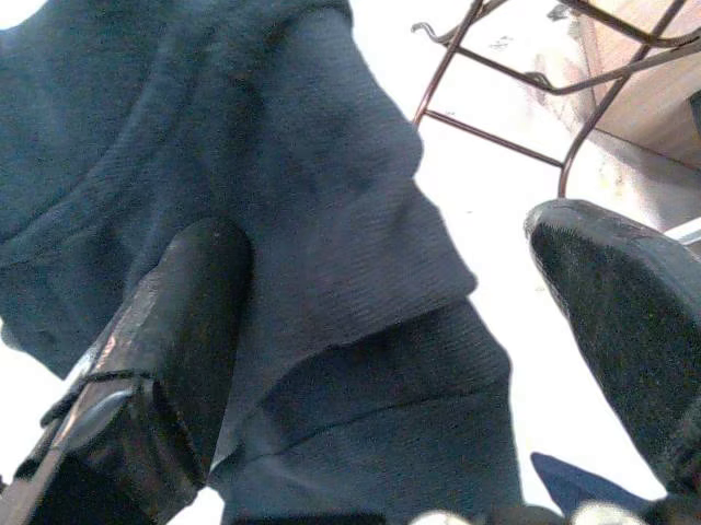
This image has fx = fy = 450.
range the point at (x=354, y=45) to the point at (x=244, y=235) (meters) = 0.04
the point at (x=177, y=363) depth estimate (meters) = 0.06
proximity winner the point at (x=9, y=303) vs the point at (x=408, y=228) = point at (x=408, y=228)
lens-to-point at (x=354, y=45) distance (meters) = 0.08
